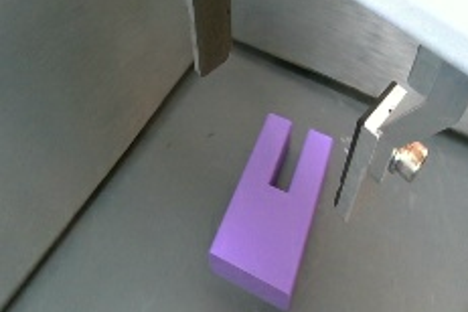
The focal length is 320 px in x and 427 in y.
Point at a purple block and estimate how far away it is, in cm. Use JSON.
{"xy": [260, 240], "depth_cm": 19.4}
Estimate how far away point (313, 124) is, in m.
0.270
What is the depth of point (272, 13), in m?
0.299
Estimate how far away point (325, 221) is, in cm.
22.4
